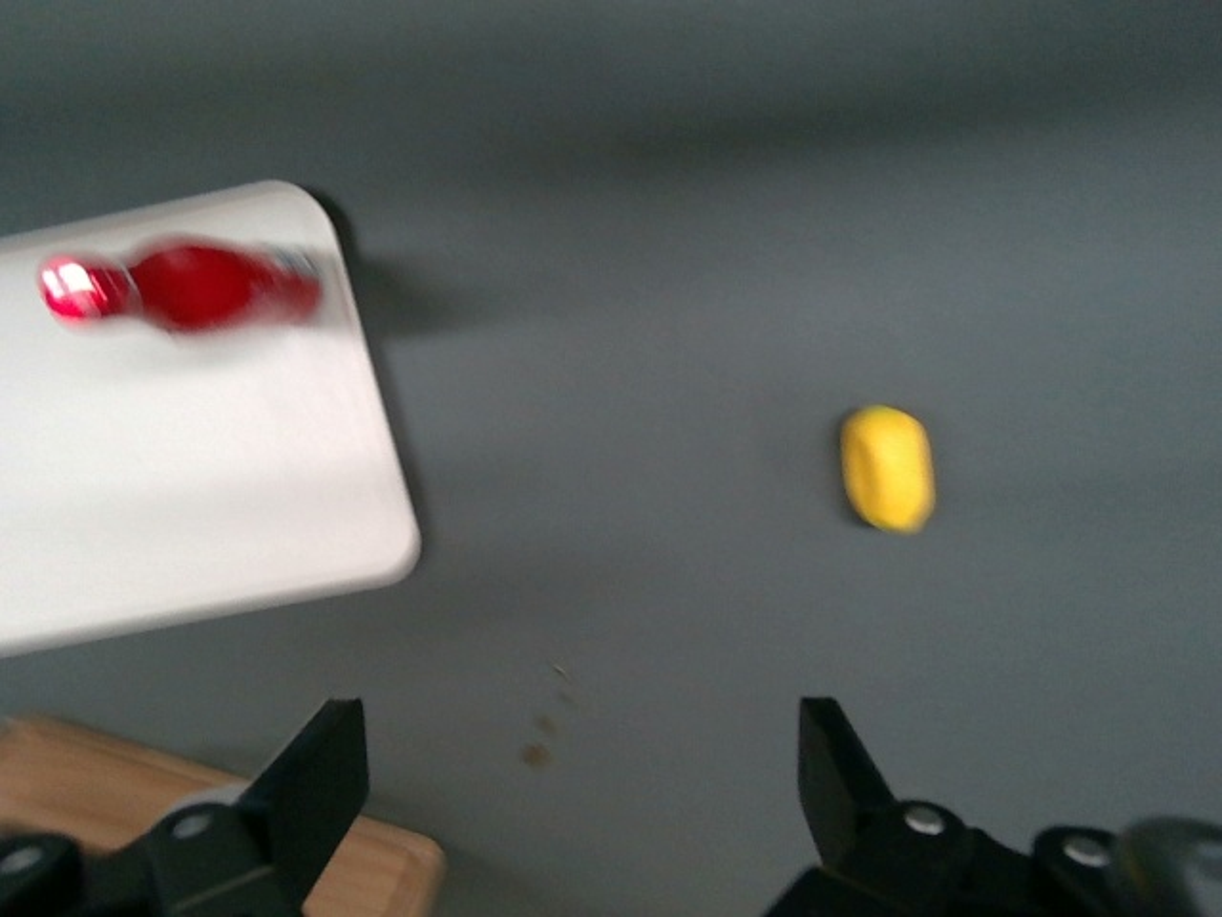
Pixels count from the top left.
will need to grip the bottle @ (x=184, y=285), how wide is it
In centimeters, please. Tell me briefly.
The bottle @ (x=184, y=285) is approximately 4.2 centimeters in width.
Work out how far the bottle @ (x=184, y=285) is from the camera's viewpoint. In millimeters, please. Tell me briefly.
The bottle @ (x=184, y=285) lies at roughly 338 millimeters from the camera.
